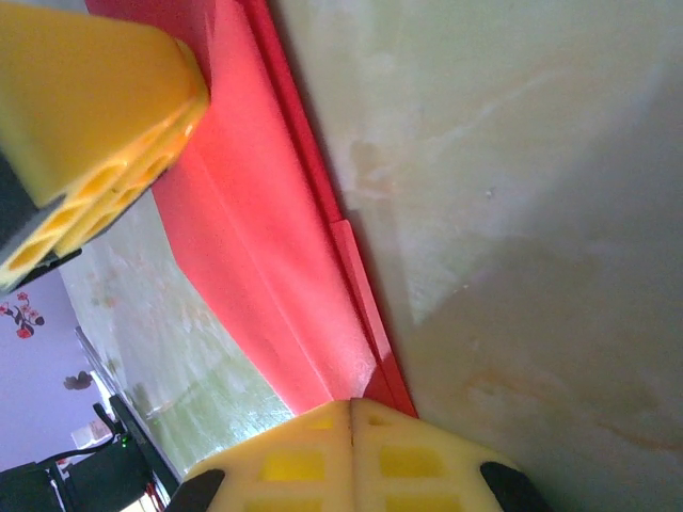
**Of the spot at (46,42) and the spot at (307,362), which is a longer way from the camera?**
the spot at (307,362)

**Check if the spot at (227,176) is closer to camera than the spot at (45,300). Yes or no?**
yes

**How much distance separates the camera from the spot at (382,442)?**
7.1 centimetres

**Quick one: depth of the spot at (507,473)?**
6.1 centimetres

